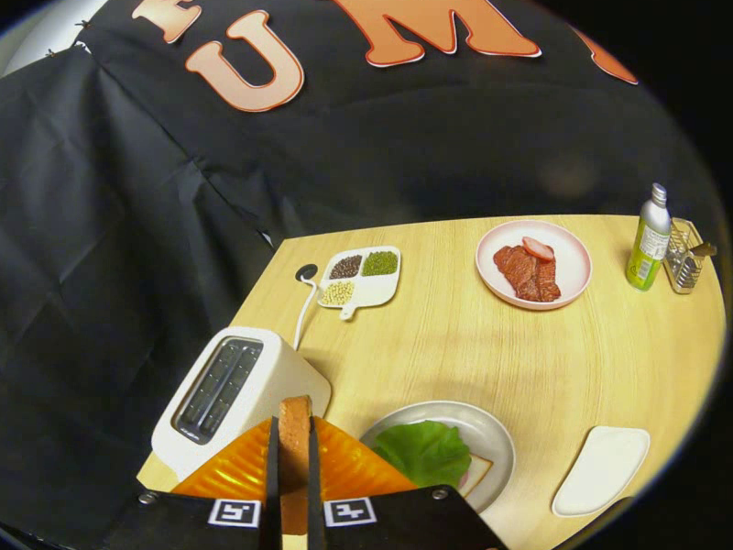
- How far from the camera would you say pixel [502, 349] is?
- approx. 37.5 cm
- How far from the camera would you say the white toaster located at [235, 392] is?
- approx. 26.1 cm
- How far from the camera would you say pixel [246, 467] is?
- approx. 8.1 cm
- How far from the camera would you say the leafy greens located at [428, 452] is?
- approx. 27.8 cm
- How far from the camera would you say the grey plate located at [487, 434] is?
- approx. 27.6 cm
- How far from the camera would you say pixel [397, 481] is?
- approx. 8.0 cm
